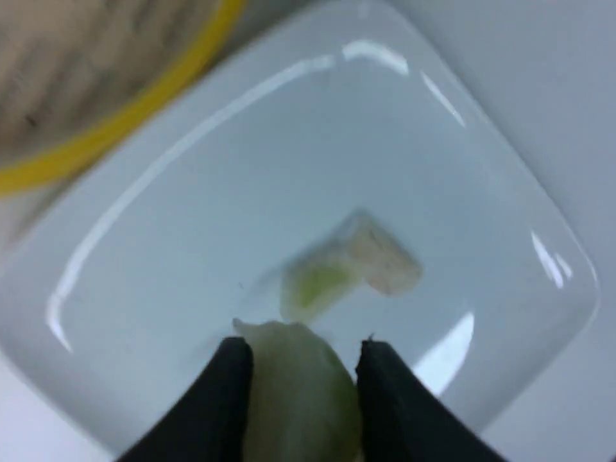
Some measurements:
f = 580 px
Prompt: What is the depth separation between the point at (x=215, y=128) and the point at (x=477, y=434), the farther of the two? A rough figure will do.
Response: 2 in

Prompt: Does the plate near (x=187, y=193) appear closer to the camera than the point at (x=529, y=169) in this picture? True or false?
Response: True

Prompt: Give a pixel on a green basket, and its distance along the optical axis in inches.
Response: I can't tell, because I don't see any green basket.

